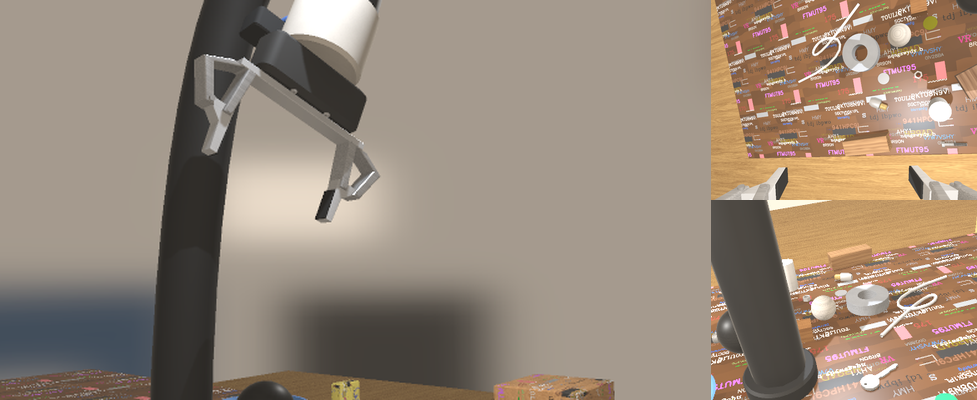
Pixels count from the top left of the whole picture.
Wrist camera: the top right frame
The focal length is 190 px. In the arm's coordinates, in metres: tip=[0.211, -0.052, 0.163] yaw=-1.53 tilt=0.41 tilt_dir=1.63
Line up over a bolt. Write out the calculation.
Bolt: at (953, 144)
Where the gripper would land: (893, 115)
Offset right in the image ≈ 0.105 m
Offset up in the image ≈ -0.041 m
Image right, in the arm's axes = (cos(yaw), sin(yaw)) = (cos(-1.53), sin(-1.53)) = (0.041, -0.999)
Image up, in the arm's axes = (-sin(yaw), cos(yaw)) = (0.999, 0.041)
Move = offset right · image right + offset up · image up = 0.105 · (0.041, -0.999) + (-0.041) · (0.999, 0.041) = (-0.037, -0.107) m
Target = tip + move = (0.211, -0.052) + (-0.037, -0.107) = (0.174, -0.159) m
Distance to move = √((-0.037)² + (-0.107)²) = 0.113 m
Lined up to begin with (within 0.02 m)? 0.113 ≥ 0.02, so no
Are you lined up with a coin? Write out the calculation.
Coin: at (883, 78)
Where the gripper would land: (893, 115)
Offset right in the image ≈ -0.020 m
Offset up in the image ≈ 0.073 m
Image right, in the arm's axes = (cos(yaw), sin(yaw)) = (cos(-1.53), sin(-1.53)) = (0.041, -0.999)
Image up, in the arm's axes = (-sin(yaw), cos(yaw)) = (0.999, 0.041)
Move = offset right · image right + offset up · image up = -0.020 · (0.041, -0.999) + 0.073 · (0.999, 0.041) = (0.072, 0.023) m
Target = tip + move = (0.211, -0.052) + (0.072, 0.023) = (0.283, -0.029) m
Distance to move = √(0.072² + 0.023²) = 0.076 m
Lined up (within 0.02 m)? 0.076 ≥ 0.02, so no
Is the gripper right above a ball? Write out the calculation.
Ball: at (899, 35)
Where the gripper would land: (893, 115)
Offset right in the image ≈ 0.012 m
Offset up in the image ≈ 0.145 m
Image right, in the arm's axes = (cos(yaw), sin(yaw)) = (cos(-1.53), sin(-1.53)) = (0.041, -0.999)
Image up, in the arm's axes = (-sin(yaw), cos(yaw)) = (0.999, 0.041)
Move = offset right · image right + offset up · image up = 0.012 · (0.041, -0.999) + 0.145 · (0.999, 0.041) = (0.145, -0.006) m
Target = tip + move = (0.211, -0.052) + (0.145, -0.006) = (0.356, -0.058) m
Distance to move = √(0.145² + (-0.006)²) = 0.145 m
Lined up (within 0.02 m)? 0.145 ≥ 0.02, so no
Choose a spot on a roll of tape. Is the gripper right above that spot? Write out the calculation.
Roll of tape: at (852, 49)
Where the gripper would land: (893, 115)
Offset right in the image ≈ -0.079 m
Offset up in the image ≈ 0.130 m
Image right, in the arm's axes = (cos(yaw), sin(yaw)) = (cos(-1.53), sin(-1.53)) = (0.041, -0.999)
Image up, in the arm's axes = (-sin(yaw), cos(yaw)) = (0.999, 0.041)
Move = offset right · image right + offset up · image up = -0.079 · (0.041, -0.999) + 0.130 · (0.999, 0.041) = (0.127, 0.084) m
Target = tip + move = (0.211, -0.052) + (0.127, 0.084) = (0.338, 0.032) m
Distance to move = √(0.127² + 0.084²) = 0.152 m
Lined up (within 0.02 m)? 0.152 ≥ 0.02, so no
